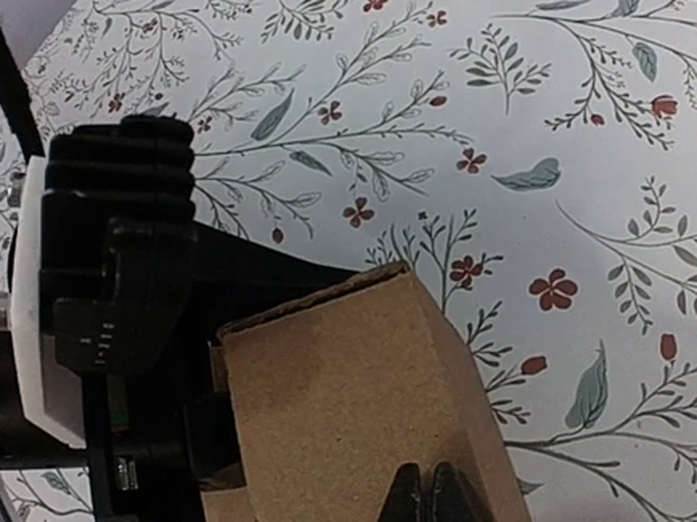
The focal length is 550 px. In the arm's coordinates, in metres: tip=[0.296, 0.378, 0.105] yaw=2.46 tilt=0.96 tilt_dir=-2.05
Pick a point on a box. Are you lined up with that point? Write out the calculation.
Box: at (354, 381)
Going straight down, the gripper lands at: (500, 478)
Offset right in the picture ≈ -0.015 m
Offset up in the picture ≈ 0.022 m
Picture right, in the arm's axes = (cos(yaw), sin(yaw)) = (cos(2.46), sin(2.46)) = (-0.777, 0.630)
Picture up, in the arm's axes = (-sin(yaw), cos(yaw)) = (-0.630, -0.777)
Move = offset right × picture right + offset up × picture up = -0.015 × (-0.777, 0.630) + 0.022 × (-0.630, -0.777) = (-0.002, -0.027) m
New position = tip + move = (0.296, 0.378) + (-0.002, -0.027) = (0.294, 0.351) m
Distance to move = √((-0.002)² + (-0.027)²) = 0.027 m
Lined up (within 0.02 m)? 0.027 ≥ 0.02, so no
